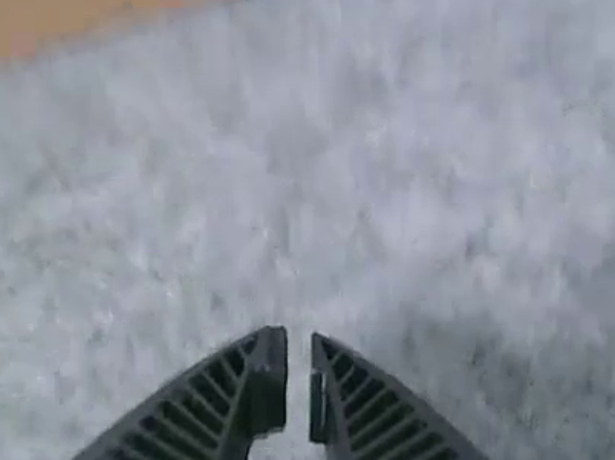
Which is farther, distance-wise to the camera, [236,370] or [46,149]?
[46,149]

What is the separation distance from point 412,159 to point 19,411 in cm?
12.7

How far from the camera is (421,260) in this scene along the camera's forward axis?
18.8 centimetres

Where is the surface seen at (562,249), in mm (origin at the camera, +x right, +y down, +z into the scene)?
(69, 5, 184)

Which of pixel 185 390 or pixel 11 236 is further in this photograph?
pixel 11 236

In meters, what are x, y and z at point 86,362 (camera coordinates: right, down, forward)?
(-0.059, 0.036, 0.188)

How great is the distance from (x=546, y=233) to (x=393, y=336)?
51 millimetres

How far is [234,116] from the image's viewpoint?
21.8 centimetres

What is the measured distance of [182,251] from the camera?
7.84 inches

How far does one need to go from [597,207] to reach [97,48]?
0.554 ft

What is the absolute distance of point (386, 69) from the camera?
0.715ft

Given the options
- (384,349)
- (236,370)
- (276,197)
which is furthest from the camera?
(276,197)

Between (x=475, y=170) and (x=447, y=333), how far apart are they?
0.05 meters

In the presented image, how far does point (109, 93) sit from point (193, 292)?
7.8 cm

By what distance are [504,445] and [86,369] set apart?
0.11 meters

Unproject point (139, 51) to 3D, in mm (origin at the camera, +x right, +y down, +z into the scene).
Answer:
(-56, -60, 235)

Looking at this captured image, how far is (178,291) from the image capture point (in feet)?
0.64

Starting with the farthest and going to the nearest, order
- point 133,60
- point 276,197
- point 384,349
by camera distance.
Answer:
point 133,60, point 276,197, point 384,349

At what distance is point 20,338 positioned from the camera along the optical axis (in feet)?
0.64

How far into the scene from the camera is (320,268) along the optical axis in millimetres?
191

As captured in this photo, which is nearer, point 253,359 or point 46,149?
point 253,359

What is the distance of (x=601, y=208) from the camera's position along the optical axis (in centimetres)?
18.7

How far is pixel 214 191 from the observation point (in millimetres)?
206
